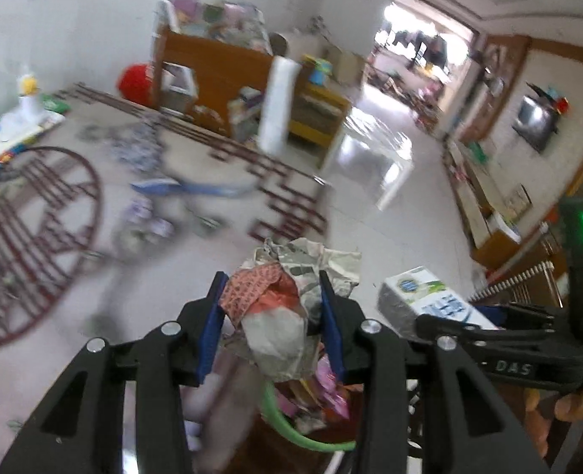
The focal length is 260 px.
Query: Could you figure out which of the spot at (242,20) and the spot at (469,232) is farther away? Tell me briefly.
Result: The spot at (469,232) is further away.
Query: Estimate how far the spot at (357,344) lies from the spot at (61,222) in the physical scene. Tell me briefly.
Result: Roughly 0.409 m.
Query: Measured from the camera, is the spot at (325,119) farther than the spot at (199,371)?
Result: Yes
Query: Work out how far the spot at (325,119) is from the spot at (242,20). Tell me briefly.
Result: They're about 0.913 m apart.
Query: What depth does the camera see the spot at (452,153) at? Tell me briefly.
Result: The spot at (452,153) sits about 2.872 m away.
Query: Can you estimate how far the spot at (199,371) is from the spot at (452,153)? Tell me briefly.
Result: Around 3.722 m.
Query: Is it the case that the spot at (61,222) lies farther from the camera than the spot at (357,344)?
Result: Yes
